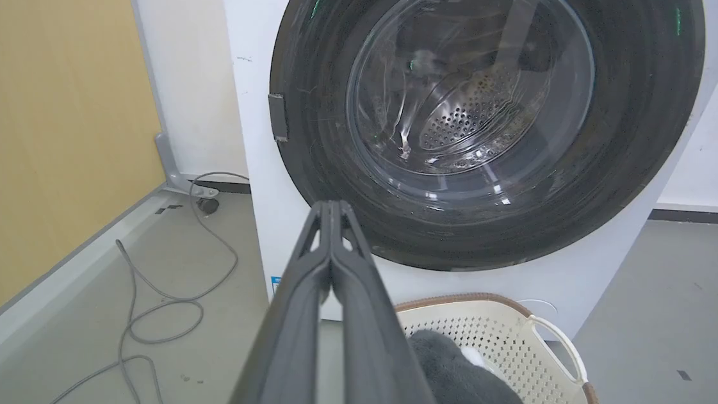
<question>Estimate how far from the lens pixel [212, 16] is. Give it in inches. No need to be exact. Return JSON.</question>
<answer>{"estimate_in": 33}</answer>
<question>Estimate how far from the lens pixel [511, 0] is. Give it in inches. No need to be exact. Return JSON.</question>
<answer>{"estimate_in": 14}</answer>
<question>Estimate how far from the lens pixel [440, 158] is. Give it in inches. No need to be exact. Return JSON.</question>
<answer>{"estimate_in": 20}</answer>
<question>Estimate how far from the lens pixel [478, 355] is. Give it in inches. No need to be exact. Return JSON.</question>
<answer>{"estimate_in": 23}</answer>
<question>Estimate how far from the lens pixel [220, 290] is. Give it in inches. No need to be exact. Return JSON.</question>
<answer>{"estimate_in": 30}</answer>
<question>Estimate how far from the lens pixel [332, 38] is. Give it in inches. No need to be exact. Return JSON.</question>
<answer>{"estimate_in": 14}</answer>
